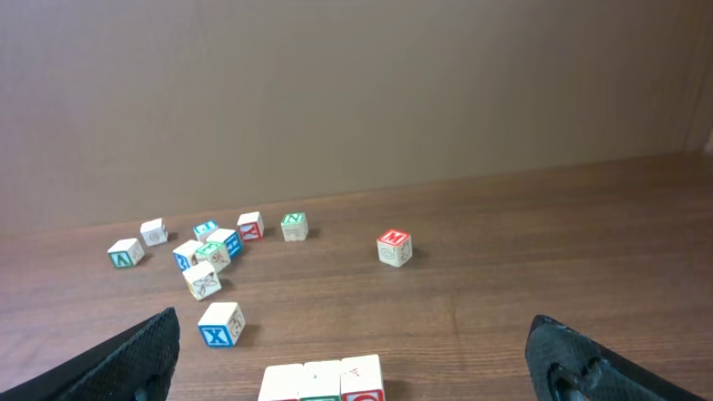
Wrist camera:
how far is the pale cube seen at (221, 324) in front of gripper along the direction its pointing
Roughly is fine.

7 inches

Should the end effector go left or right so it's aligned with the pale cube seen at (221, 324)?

left

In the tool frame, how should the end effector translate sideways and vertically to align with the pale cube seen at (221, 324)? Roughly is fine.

left by 5 inches / down by 7 inches

